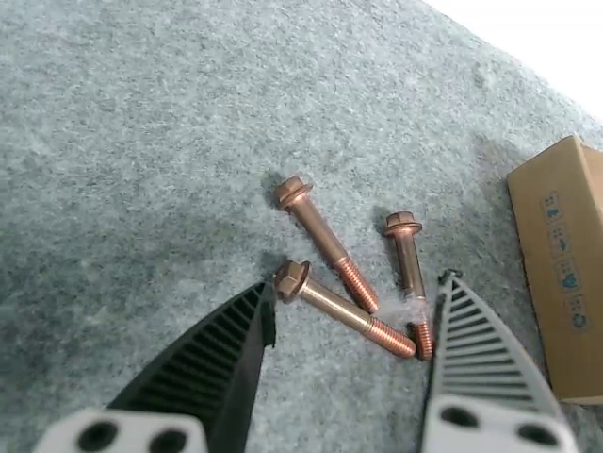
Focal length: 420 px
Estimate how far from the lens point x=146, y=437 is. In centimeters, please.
The camera is 7.1 cm from point x=146, y=437.
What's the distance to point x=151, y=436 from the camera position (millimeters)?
I'd estimate 71 mm.
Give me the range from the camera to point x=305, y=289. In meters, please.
I'd say 0.193 m.
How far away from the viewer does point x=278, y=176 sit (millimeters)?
Point x=278, y=176 sits about 232 mm away.
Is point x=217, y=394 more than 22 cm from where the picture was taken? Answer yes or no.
No.
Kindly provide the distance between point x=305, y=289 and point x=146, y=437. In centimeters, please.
About 12.6 cm, straight-line.
